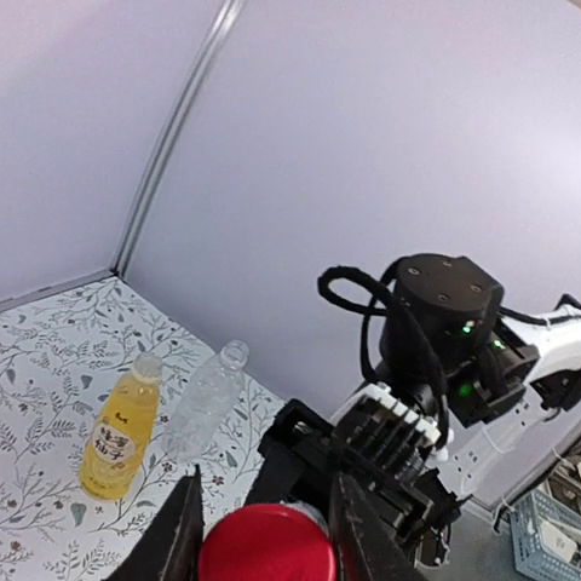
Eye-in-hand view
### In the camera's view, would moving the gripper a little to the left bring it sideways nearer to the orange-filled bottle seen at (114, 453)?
Yes

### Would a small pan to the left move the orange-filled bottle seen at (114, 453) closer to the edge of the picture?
No

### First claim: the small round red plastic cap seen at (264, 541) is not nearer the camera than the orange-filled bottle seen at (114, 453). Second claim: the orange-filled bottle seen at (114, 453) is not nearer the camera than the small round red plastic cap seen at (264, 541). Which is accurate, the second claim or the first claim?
The second claim

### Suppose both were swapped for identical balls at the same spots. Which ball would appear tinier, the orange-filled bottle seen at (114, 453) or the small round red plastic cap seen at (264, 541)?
The orange-filled bottle

